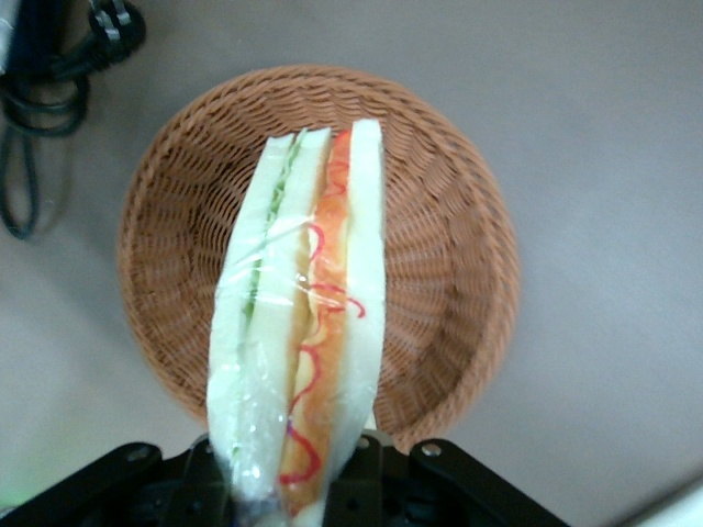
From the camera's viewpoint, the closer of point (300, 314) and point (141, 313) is point (300, 314).
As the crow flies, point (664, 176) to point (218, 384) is 33.3 cm.
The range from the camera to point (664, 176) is 30.0 cm.
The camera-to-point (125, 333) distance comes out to 40.0 cm.
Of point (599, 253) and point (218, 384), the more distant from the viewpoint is point (599, 253).
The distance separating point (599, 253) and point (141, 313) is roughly 35.4 cm.
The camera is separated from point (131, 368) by 40.7 cm.
